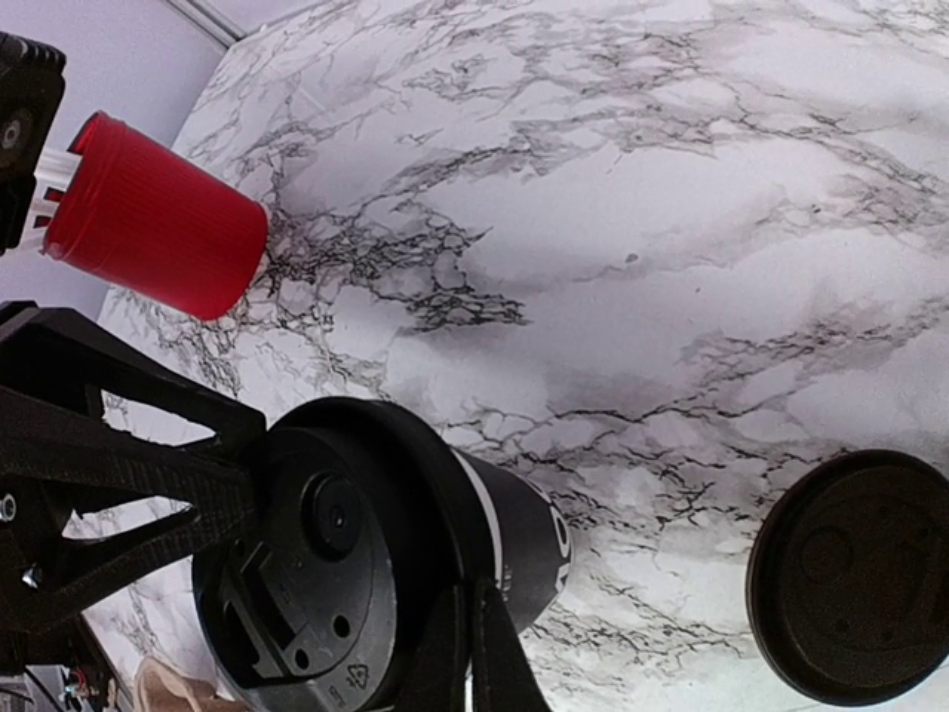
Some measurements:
Q: Along the approach axis, how far is the red cup ahead of the jaws? A rough figure will do. Spell it out.
A: twenty-two centimetres
Q: Is the black lid at (x=848, y=571) positioned to the left or right of the gripper in this frame?
A: right
Q: What distance separates the black lid at (x=848, y=571) from the camera? A rough figure will do. Spell it out.
A: twelve centimetres
Q: How far laterally do the gripper fingers have to travel to be aligned with the red cup? A rough figure will do. Spell it out.
A: left: twenty centimetres
Q: How big a vertical shift, in the tool frame, aims the gripper at the red cup? A rough figure will do. Spell it out.
A: up: four centimetres
